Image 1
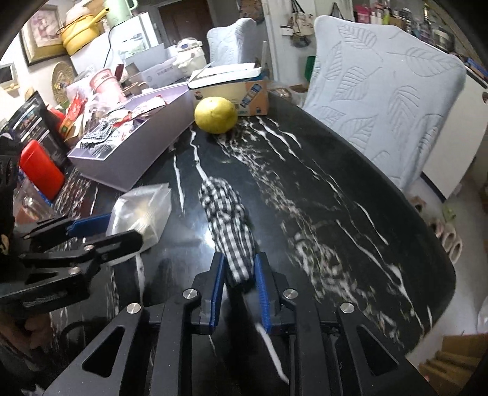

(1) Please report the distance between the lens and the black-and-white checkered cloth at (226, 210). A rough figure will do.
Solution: 137 mm.
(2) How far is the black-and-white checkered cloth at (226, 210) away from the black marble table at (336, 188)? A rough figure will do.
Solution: 104 mm.
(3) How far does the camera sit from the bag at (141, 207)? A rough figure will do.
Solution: 144 mm.
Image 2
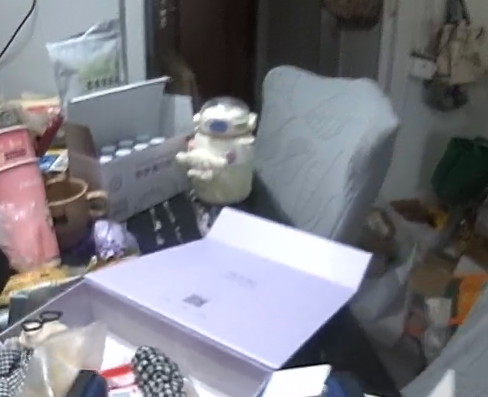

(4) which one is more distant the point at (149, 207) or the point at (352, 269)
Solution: The point at (149, 207).
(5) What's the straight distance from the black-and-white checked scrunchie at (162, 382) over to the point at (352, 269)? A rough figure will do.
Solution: 317 mm.
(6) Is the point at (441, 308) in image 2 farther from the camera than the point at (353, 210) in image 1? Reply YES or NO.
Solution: YES.
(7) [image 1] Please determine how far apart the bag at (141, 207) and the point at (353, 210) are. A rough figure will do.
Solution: 184 mm.
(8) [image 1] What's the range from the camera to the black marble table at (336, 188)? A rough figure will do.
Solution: 160 mm.
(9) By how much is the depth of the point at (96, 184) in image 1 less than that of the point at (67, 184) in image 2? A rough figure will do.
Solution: 358 mm.
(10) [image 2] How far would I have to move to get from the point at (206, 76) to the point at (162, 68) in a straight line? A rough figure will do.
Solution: 2680 mm.
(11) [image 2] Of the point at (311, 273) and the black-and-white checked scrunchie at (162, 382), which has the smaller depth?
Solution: The black-and-white checked scrunchie at (162, 382).
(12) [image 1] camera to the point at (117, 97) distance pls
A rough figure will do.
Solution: 384 mm.
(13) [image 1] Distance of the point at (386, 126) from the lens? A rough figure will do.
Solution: 289 mm.
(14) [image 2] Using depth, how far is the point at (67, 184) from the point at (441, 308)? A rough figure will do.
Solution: 1213 mm.
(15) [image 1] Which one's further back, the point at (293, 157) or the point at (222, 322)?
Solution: The point at (293, 157).
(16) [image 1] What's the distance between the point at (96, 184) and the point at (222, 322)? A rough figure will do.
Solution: 296 mm.
